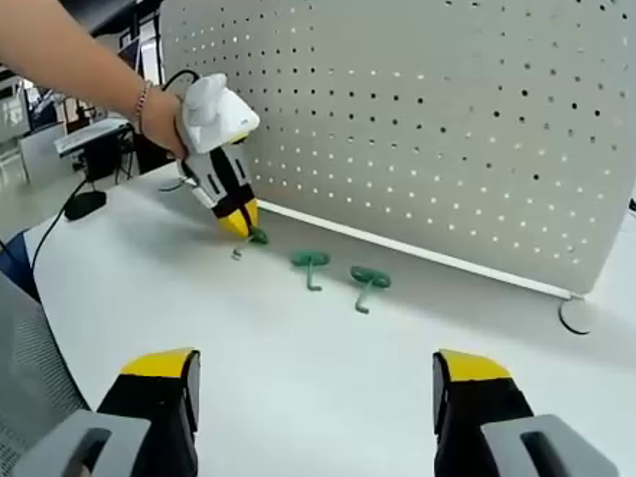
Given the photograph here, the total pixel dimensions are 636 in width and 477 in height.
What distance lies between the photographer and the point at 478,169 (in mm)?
271

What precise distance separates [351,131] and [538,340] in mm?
302

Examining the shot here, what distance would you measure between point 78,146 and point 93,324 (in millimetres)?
614

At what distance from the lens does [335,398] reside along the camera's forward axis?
20.8 centimetres

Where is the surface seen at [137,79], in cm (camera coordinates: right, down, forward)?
(-20.7, -17.7, 27.0)

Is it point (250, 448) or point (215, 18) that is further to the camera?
point (215, 18)

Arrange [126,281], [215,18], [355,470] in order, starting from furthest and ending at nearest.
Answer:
[215,18] → [126,281] → [355,470]

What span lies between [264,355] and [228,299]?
0.268ft

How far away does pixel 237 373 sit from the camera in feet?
0.739

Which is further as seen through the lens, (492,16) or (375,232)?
(375,232)

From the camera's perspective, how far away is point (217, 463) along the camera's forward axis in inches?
6.22

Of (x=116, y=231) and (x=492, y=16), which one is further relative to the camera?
(x=116, y=231)

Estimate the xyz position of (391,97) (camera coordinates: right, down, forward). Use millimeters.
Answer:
(77, -144, 284)

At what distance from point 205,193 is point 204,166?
3.2 cm

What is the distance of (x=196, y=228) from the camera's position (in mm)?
420

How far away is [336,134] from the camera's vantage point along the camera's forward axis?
34.2cm

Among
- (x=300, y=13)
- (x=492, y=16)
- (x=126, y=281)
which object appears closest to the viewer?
(x=492, y=16)

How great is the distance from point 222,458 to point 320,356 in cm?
11.7

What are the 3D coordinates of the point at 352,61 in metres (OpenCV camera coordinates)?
(0.038, -0.188, 0.285)

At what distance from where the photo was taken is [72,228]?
0.421 metres

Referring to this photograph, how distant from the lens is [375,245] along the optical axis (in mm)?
378

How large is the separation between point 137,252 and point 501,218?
0.447 metres

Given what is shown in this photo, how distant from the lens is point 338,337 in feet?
0.851
